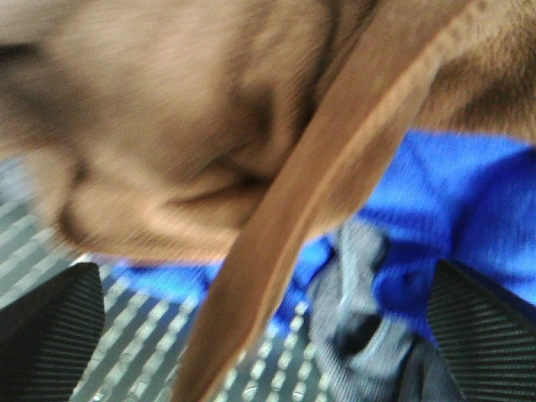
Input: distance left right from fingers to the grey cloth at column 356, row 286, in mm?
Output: Roughly 38 mm to the right.
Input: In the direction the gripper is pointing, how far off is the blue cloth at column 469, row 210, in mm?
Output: 25 mm in the pointing direction.
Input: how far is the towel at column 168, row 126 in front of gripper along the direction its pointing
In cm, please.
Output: That'd be 4.7 cm.
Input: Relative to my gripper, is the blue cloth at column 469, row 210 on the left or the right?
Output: Right, I think.
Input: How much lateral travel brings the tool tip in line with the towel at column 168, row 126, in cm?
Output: Something like 3.5 cm to the left.
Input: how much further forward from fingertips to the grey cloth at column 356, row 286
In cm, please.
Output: 4.3 cm.
